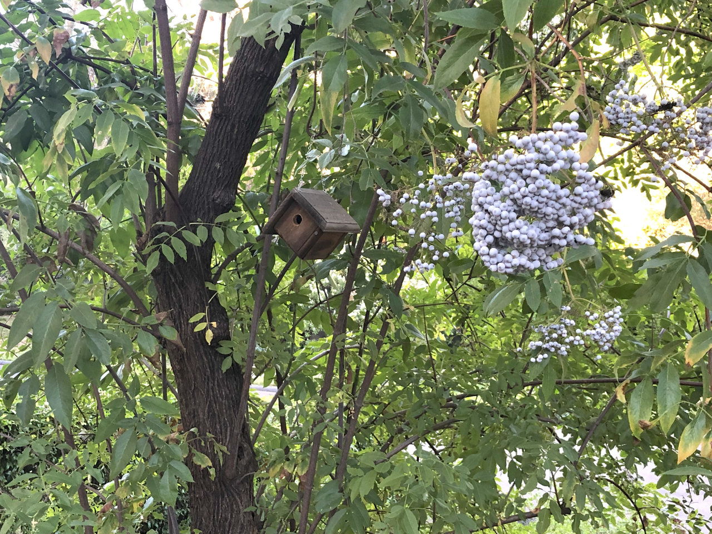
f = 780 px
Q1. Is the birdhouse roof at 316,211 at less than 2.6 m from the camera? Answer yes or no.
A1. yes

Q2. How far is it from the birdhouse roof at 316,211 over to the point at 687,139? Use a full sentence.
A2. The straight-line distance between the birdhouse roof at 316,211 and the point at 687,139 is 0.72 m.

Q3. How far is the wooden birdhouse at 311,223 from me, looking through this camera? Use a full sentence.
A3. In camera coordinates, the wooden birdhouse at 311,223 has a depth of 1.66 m.

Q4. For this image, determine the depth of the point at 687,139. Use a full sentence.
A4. Looking through the camera, the point at 687,139 is about 1.41 m away.

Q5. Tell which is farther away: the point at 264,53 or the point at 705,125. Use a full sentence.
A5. Between the point at 264,53 and the point at 705,125, the more distant from the lens is the point at 264,53.

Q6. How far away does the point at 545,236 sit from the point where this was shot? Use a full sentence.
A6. Measured from the camera, the point at 545,236 is 1.12 m away.

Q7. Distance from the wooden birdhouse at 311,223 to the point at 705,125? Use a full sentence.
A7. The distance of the point at 705,125 from the wooden birdhouse at 311,223 is about 0.78 m.

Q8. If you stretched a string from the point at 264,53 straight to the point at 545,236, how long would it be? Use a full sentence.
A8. The 3D distance between the point at 264,53 and the point at 545,236 comes to 1.05 m.

